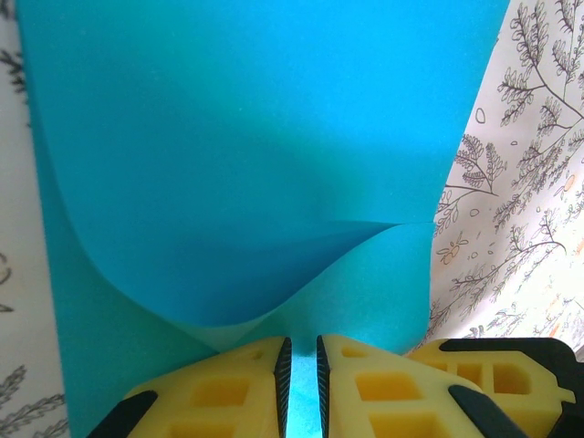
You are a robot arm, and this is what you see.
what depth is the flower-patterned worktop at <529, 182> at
14.5 cm
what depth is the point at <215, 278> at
7.2 cm
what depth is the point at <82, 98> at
4.7 cm
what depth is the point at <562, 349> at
11.1 cm
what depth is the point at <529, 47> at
10.5 cm
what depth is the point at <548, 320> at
27.5 cm
